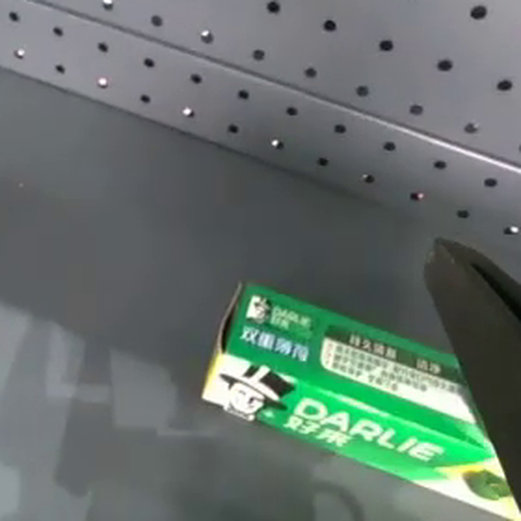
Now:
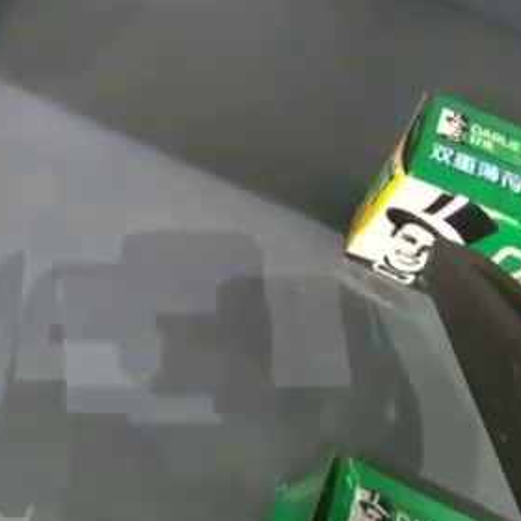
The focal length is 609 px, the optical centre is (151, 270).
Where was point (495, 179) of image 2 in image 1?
[288, 352]
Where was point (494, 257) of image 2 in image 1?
[296, 407]
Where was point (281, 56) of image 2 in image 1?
[153, 233]
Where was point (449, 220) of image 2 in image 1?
[261, 381]
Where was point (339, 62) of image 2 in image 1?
[199, 233]
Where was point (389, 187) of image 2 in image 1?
[217, 358]
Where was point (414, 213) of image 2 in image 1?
[236, 377]
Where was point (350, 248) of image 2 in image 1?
[204, 396]
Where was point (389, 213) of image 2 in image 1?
[221, 376]
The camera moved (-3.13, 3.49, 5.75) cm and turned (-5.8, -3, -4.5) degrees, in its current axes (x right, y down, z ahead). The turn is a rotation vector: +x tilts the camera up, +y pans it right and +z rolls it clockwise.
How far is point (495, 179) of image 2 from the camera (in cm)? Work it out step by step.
Match in image 1: (288, 352)
Lens distortion: small
Corrected for the turn = (288, 352) rotated by (5.8, 3, 4.5) degrees = (316, 302)
Shift in x = 316 - 495 = -179 px
Pixels from centre = 316 - 151 = 165 px
Depth = (focal length · move right - pixels from centre · move ahead) / shift = (609 · (-3.13) - 165 · 5.75) / (-179) = (-1906.17 - 948.75) / (-179) = -2854.92 / (-179) = 15.9 cm
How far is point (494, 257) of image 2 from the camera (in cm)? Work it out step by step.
Match in image 1: (296, 407)
Lens distortion: small
Corrected for the turn = (296, 407) rotated by (5.8, 3, 4.5) degrees = (318, 357)
Shift in x = 318 - 494 = -176 px
Pixels from centre = 318 - 151 = 167 px
Depth = (focal length · move right - pixels from centre · move ahead) / shift = (609 · (-3.13) - 167 · 5.75) / (-176) = (-1906.17 - 960.25) / (-176) = -2866.42 / (-176) = 16.3 cm
